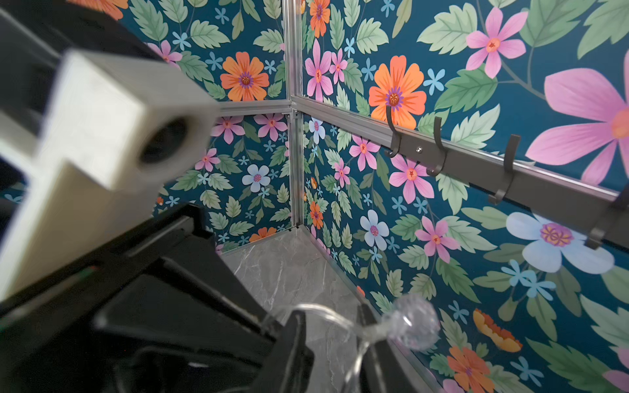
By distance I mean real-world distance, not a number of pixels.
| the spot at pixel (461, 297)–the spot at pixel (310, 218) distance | 496 millimeters |
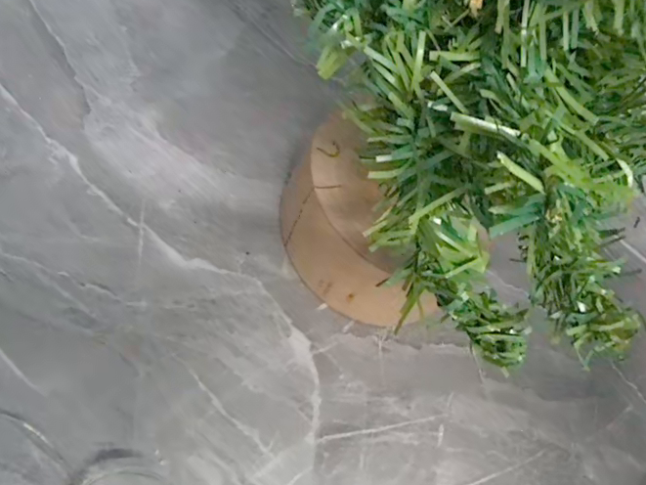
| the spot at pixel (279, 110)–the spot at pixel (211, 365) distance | 152 millimeters |
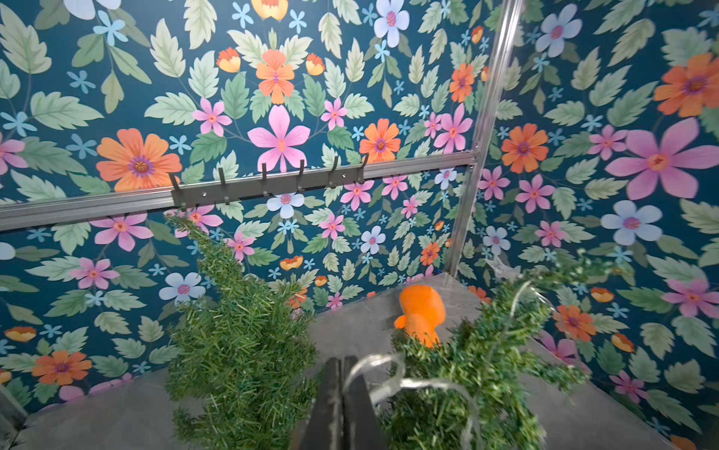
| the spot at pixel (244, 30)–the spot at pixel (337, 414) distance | 541 millimeters |
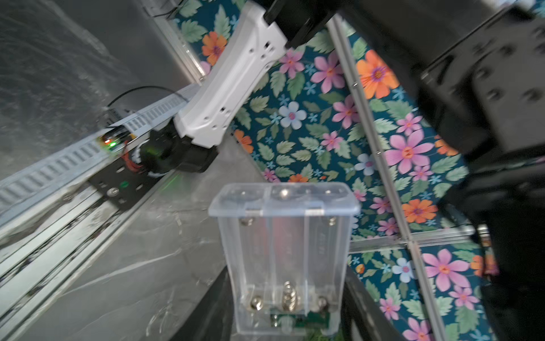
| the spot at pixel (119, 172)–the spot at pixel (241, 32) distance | 299 millimeters |
